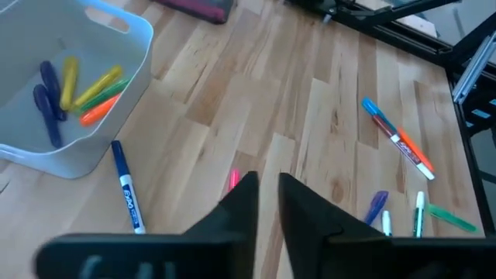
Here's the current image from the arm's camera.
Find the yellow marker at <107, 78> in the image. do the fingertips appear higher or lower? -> Lower
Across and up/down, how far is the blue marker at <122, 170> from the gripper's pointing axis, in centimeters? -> Left: 15.3 cm; down: 7.0 cm
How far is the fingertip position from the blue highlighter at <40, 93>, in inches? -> 12.8 in
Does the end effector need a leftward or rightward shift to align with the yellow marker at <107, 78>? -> Left
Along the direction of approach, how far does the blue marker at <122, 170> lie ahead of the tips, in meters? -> 0.154 m
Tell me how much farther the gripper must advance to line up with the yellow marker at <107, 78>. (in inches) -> 9.4 in
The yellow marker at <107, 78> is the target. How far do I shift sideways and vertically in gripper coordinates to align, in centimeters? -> Left: 19.9 cm; up: 2.2 cm
